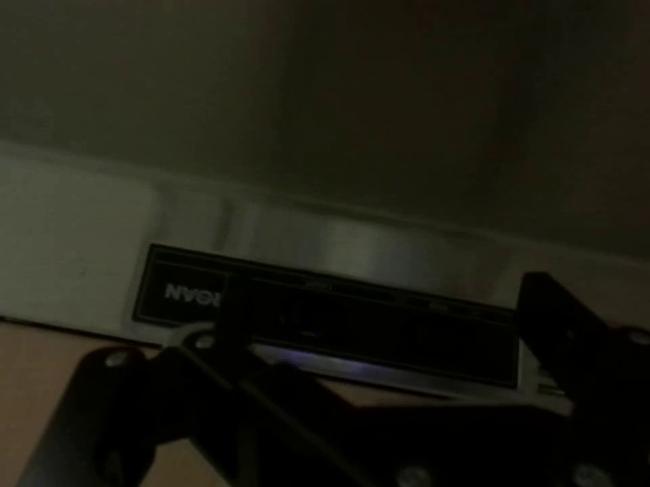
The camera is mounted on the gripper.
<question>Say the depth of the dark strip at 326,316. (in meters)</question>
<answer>The camera sees the dark strip at 326,316 at a depth of 0.189 meters.</answer>
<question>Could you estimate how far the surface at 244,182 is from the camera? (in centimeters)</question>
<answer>Looking through the camera, the surface at 244,182 is about 19.4 centimeters away.</answer>
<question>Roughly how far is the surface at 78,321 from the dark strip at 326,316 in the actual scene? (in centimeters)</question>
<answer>The straight-line distance between the surface at 78,321 and the dark strip at 326,316 is 9.1 centimeters.</answer>
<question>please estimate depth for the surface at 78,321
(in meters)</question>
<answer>The surface at 78,321 sits 0.176 meters from the camera.</answer>
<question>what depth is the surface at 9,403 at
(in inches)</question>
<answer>In camera coordinates, the surface at 9,403 has a depth of 6.6 inches.</answer>
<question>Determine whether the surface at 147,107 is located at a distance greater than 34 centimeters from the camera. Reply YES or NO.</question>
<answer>NO</answer>
